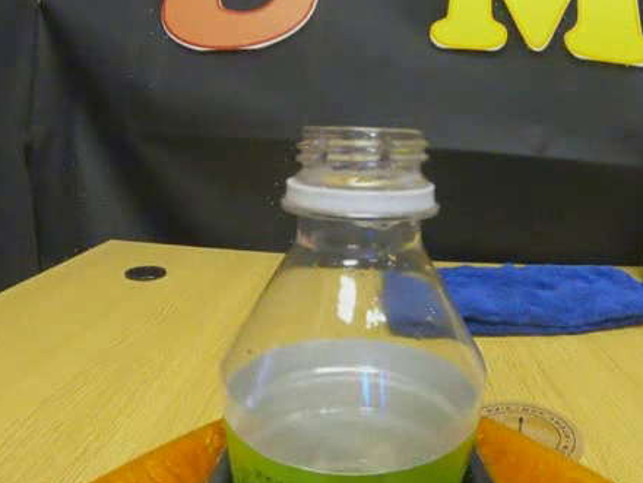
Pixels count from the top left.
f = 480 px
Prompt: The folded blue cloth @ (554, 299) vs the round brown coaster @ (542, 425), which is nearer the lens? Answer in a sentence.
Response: Checking the folded blue cloth @ (554, 299) against the round brown coaster @ (542, 425), the one with less depth is the round brown coaster.

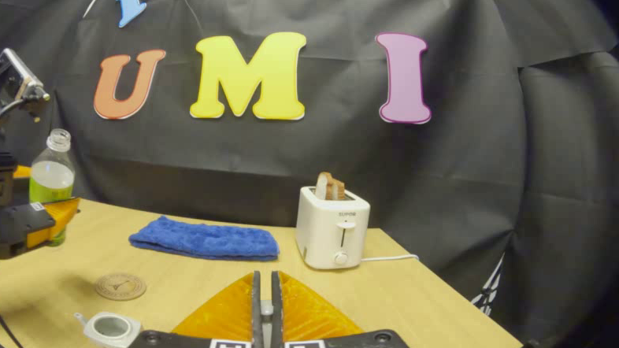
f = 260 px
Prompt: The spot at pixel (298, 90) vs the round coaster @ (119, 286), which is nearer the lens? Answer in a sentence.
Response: Checking the spot at pixel (298, 90) against the round coaster @ (119, 286), the one with less depth is the round coaster @ (119, 286).

